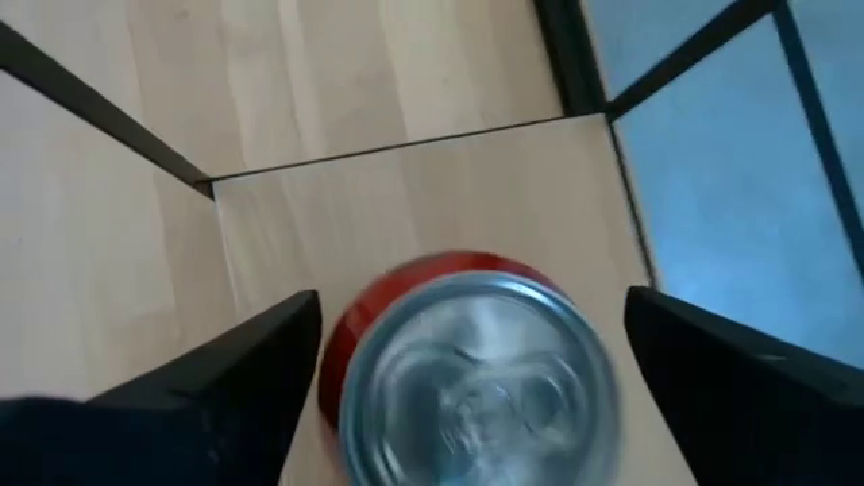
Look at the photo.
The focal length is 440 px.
Which way to the small light-wood shelf board at (x=510, y=193) from the tool tip, left or right?
Right.

